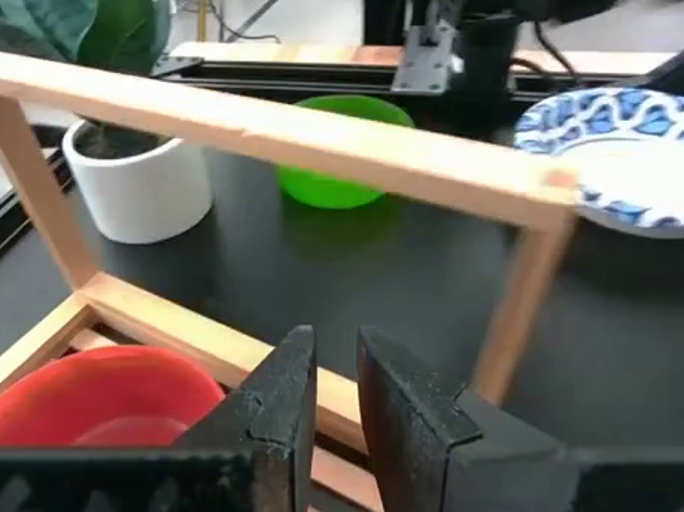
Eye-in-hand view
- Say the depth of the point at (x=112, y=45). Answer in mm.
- 271 mm.
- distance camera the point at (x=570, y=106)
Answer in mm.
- 427 mm.
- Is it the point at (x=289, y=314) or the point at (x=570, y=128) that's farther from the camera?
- The point at (x=570, y=128).
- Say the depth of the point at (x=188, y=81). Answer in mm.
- 546 mm.
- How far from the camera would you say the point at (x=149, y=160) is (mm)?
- 318 mm.
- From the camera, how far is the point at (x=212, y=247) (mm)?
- 353 mm.
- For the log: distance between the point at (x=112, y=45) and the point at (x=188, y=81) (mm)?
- 289 mm.
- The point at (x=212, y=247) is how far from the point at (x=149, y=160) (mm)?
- 77 mm.
